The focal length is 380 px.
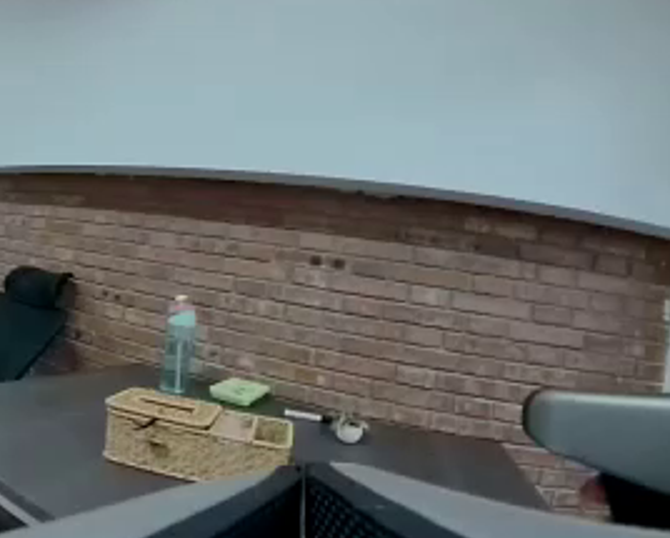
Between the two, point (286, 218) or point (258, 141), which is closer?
point (258, 141)

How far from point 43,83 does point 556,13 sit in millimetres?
2079

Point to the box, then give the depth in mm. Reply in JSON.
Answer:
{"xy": [193, 429], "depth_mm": 541}

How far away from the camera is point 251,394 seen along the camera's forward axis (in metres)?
1.030

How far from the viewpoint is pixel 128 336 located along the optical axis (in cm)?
126.5

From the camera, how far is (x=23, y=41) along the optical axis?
57.12 inches

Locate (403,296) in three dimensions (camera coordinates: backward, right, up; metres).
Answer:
(-1.126, 0.208, -0.082)

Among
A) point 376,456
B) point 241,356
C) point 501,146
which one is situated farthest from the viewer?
point 241,356

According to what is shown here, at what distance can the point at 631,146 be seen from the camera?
3.063 ft

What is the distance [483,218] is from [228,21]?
3.684 feet

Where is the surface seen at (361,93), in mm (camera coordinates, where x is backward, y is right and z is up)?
(-1081, 83, 528)

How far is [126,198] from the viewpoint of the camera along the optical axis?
4.414 ft

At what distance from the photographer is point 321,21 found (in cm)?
113.5

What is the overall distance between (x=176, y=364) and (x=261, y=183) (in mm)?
649

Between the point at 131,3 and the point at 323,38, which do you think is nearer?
the point at 323,38

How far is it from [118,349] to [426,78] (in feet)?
4.610

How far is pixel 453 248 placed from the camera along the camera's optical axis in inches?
44.11

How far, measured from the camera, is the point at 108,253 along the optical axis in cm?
132.9
